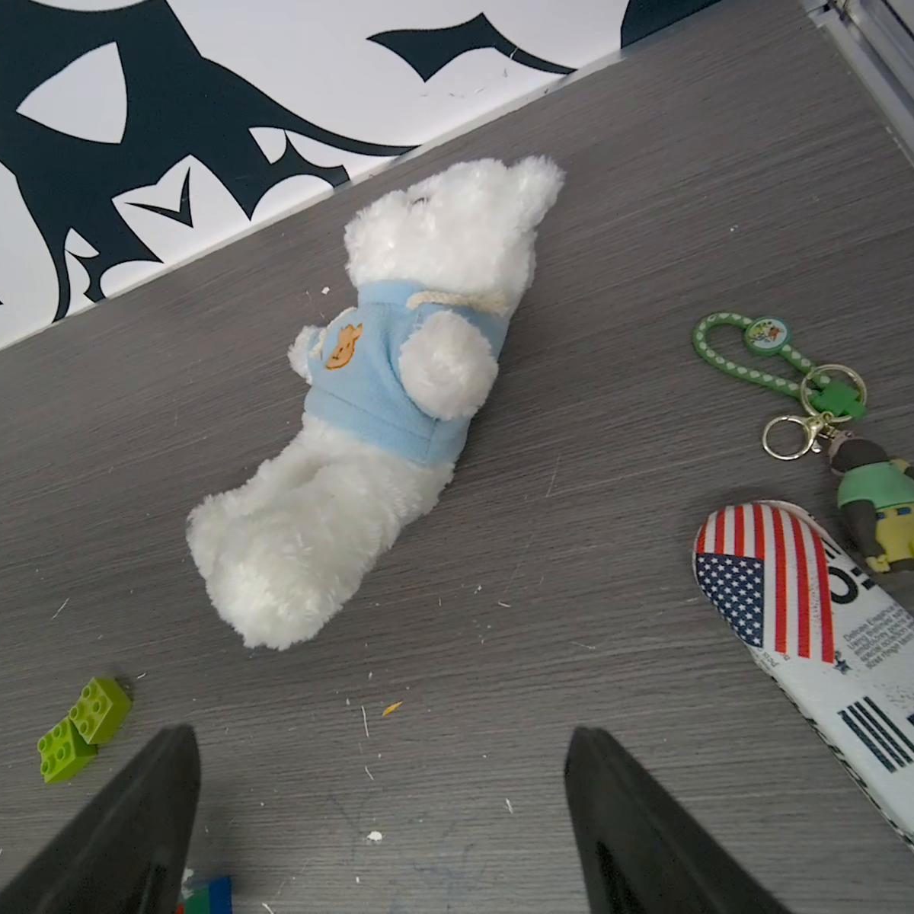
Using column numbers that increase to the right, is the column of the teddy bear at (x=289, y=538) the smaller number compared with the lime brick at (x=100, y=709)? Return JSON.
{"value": "no"}

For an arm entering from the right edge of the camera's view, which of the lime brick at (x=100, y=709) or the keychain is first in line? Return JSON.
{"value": "the keychain"}

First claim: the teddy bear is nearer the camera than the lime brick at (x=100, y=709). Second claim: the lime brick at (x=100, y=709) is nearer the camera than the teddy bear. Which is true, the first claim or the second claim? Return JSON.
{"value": "the first claim"}

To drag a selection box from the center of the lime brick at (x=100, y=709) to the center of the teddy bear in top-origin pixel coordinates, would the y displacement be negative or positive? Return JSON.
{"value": "negative"}

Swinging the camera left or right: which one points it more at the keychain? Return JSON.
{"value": "right"}

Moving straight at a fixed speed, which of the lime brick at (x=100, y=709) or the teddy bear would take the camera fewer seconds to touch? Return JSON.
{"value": "the teddy bear"}

